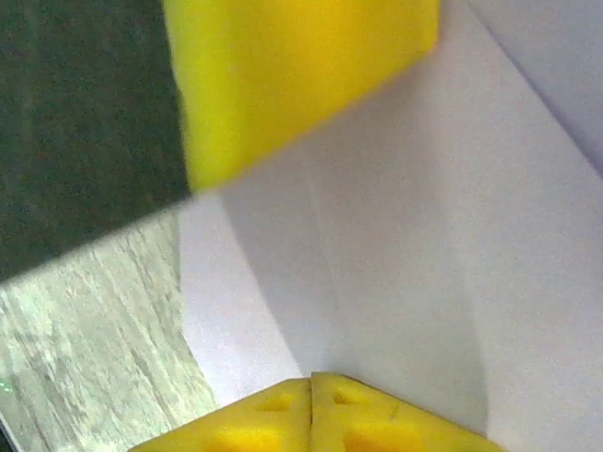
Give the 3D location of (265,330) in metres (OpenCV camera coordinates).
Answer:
(-0.008, 0.022, 0.107)

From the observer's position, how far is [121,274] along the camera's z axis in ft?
0.497

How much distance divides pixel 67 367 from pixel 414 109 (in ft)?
0.601

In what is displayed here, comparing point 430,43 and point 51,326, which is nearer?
point 430,43

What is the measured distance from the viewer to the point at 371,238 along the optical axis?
0.083 m

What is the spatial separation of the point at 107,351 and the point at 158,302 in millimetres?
45

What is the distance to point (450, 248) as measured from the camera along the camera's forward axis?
0.073 metres

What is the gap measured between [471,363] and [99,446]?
0.542ft

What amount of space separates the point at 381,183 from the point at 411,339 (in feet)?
0.085

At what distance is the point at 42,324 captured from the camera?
213mm

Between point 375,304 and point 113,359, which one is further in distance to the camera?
point 113,359

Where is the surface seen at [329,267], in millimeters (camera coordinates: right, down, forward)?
(5, 7, 91)

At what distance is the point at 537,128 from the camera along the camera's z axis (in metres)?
0.062

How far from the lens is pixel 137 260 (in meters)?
0.142

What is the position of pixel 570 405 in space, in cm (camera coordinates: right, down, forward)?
(3.5, 2.4, 6.5)

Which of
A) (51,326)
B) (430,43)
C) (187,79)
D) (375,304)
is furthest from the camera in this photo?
(51,326)

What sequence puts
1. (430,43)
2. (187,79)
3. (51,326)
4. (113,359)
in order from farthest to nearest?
(51,326) → (113,359) → (430,43) → (187,79)

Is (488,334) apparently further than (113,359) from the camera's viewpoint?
No

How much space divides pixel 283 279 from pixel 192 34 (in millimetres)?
64

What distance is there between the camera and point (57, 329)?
20.1 cm

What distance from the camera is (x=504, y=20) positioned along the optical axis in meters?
0.062

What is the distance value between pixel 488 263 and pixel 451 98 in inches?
0.93

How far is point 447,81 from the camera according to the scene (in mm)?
69
